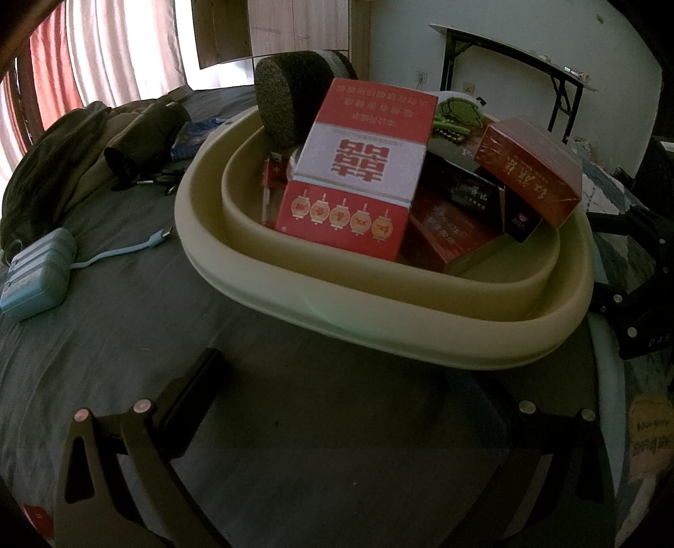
Camera-to-pixel (523, 119) range?
1) 7.1 in
2) 4.3 in
3) 11.7 in

2

Which one is closer to the lens, pixel (358, 420) or pixel (391, 345), in this image?
1) pixel (358, 420)
2) pixel (391, 345)

2

Estimate how far from the lens pixel (132, 389) is.
1) 7.5 in
2) 15.5 in
3) 3.6 in
4) 31.9 in

3

I want to know how far pixel (381, 173) is from the camera.
1) 8.1 in
2) 3.9 in

2

distance from camera to pixel (283, 279)?
1) 6.1 in
2) 0.7 in
3) 1.5 in
4) 3.0 in

4

